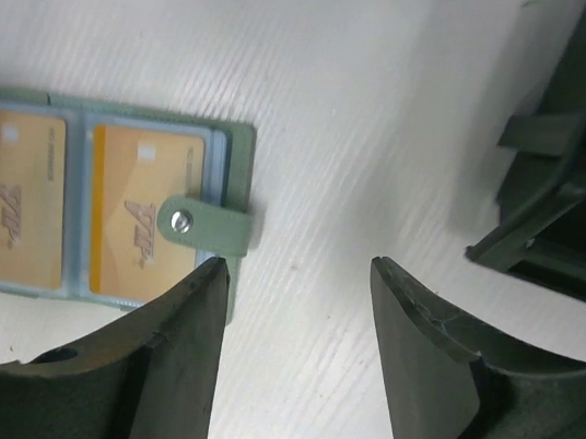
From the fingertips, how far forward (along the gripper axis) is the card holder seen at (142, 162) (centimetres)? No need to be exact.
8cm
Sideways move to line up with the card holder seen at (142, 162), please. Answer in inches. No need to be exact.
left 3in
